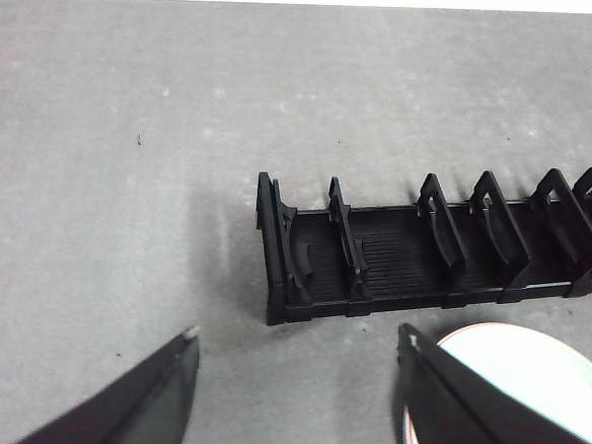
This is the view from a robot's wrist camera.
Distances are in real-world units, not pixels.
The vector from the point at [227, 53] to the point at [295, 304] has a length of 15.4in.
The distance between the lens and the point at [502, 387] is 16.1in.
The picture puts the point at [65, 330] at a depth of 15.7in.
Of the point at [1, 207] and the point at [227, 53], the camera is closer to the point at [1, 207].
